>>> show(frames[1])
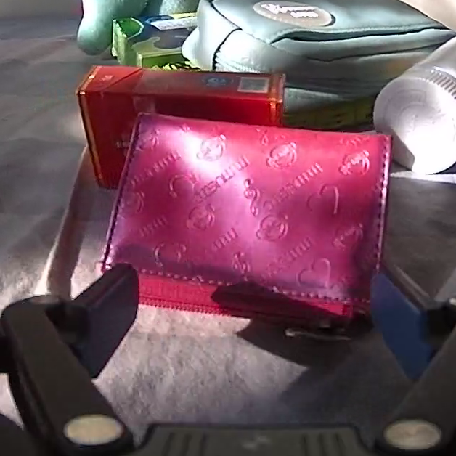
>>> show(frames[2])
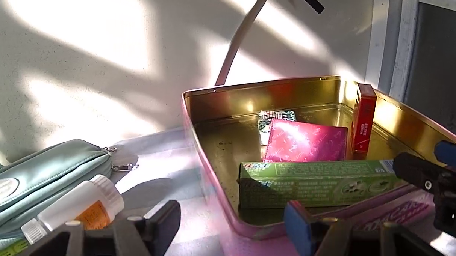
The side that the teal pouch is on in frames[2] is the left.
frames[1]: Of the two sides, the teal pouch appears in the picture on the right.
